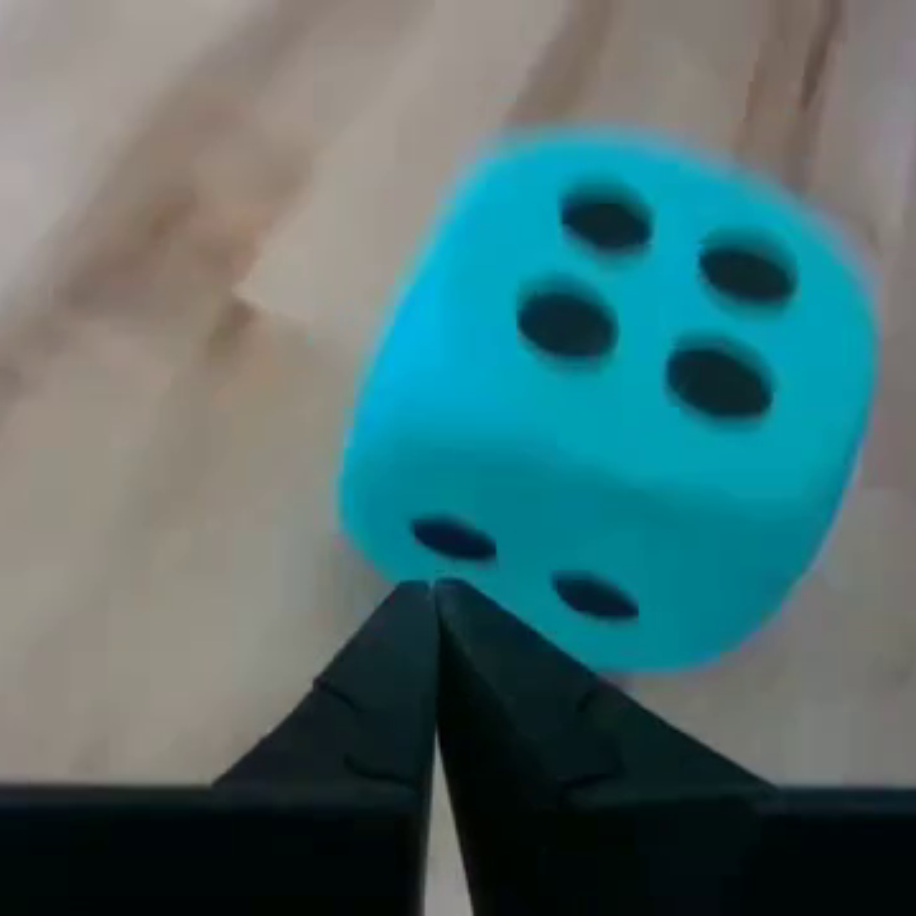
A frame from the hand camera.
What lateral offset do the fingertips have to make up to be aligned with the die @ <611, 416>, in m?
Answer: right by 0.028 m
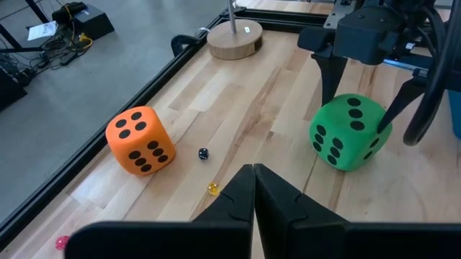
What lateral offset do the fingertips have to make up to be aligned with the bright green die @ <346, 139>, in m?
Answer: right by 0.131 m
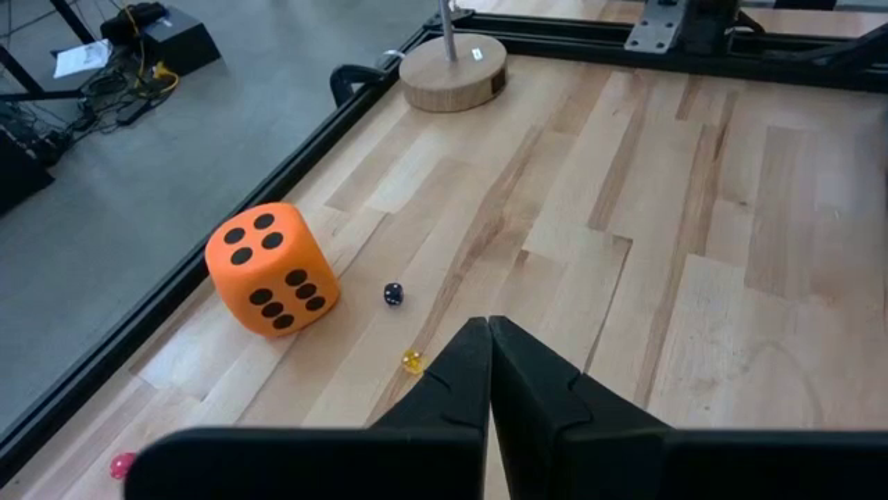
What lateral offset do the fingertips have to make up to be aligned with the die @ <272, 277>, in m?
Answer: left by 0.141 m
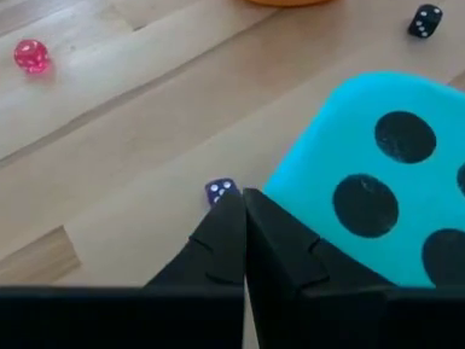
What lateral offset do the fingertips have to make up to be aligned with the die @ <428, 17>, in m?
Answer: right by 0.116 m
